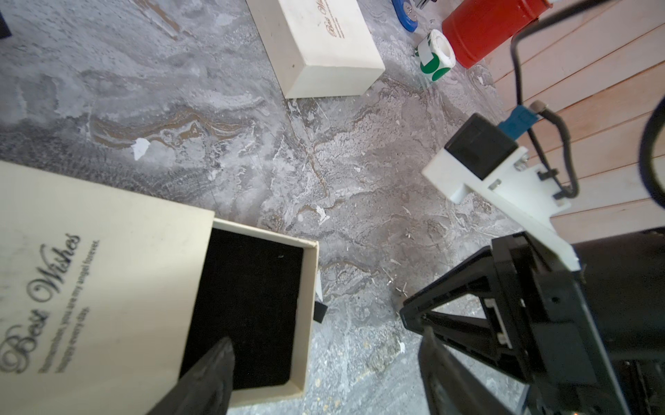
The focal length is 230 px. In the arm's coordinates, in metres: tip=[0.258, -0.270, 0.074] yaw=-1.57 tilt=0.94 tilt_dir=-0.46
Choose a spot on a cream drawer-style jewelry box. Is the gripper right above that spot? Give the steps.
Cream drawer-style jewelry box: at (90, 287)
Where the gripper would land: (282, 330)
Gap right in the picture: about -0.082 m
Gap up in the picture: about 0.019 m
Picture right, in the arm's axes = (cos(yaw), sin(yaw)) = (cos(-1.57), sin(-1.57)) = (0.001, -1.000)
Picture up, in the arm's axes = (-sin(yaw), cos(yaw)) = (1.000, 0.001)
Move = gap right * picture right + gap up * picture up = -0.082 * (0.001, -1.000) + 0.019 * (1.000, 0.001) = (0.019, 0.082) m
Target = tip + move = (0.258, -0.270) + (0.019, 0.082) = (0.277, -0.188) m
Length of the move = sqrt(0.019^2 + 0.082^2) = 0.084 m
Lined up (within 0.02 m)? 0.084 >= 0.02, so no
